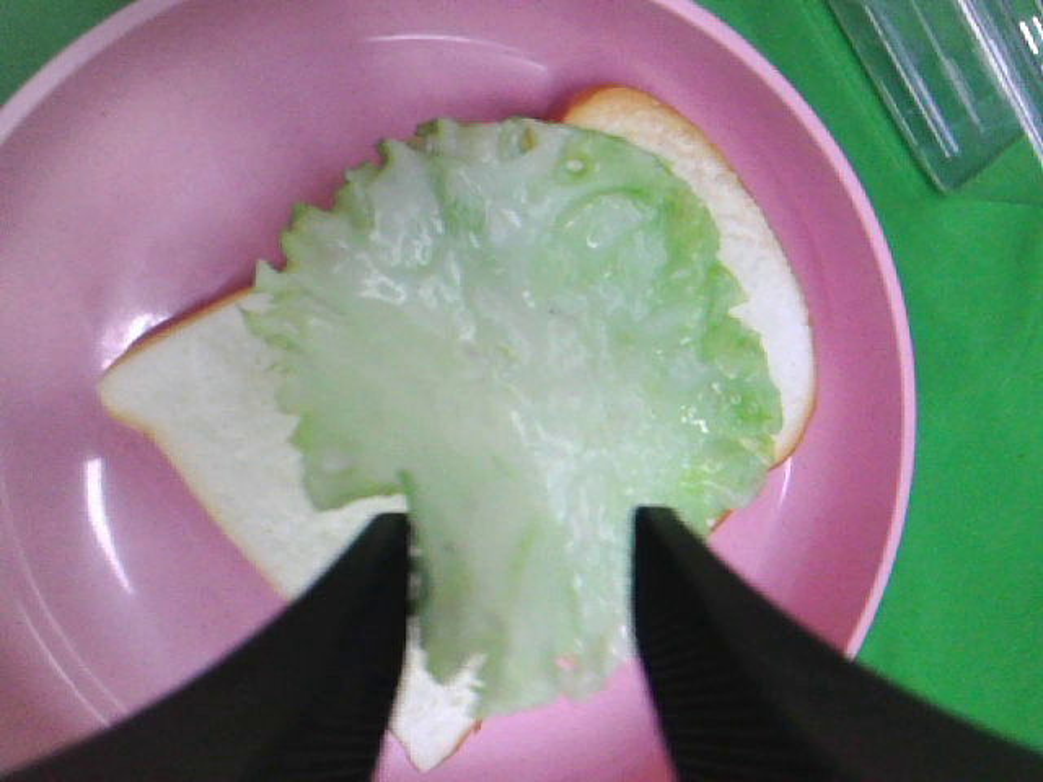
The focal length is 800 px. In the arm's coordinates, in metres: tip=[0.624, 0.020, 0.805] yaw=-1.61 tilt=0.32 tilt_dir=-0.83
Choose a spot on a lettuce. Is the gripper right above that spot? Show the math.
Lettuce: pixel (509, 342)
Going straight down, the gripper lands at: (487, 516)
Gap right in the image ≈ 0.008 m
Gap up in the image ≈ 0.028 m
Image right, in the arm's axes = (cos(yaw), sin(yaw)) = (cos(-1.61), sin(-1.61)) = (-0.039, -0.999)
Image up, in the arm's axes = (-sin(yaw), cos(yaw)) = (0.999, -0.039)
Move = gap right × image right + gap up × image up = 0.008 × (-0.039, -0.999) + 0.028 × (0.999, -0.039) = (0.028, -0.009) m
Target = tip + move = (0.624, 0.020) + (0.028, -0.009) = (0.652, 0.011) m
Distance to move = √(0.028² + (-0.009)²) = 0.029 m
Lined up (within 0.02 m)? 0.029 ≥ 0.02, so no
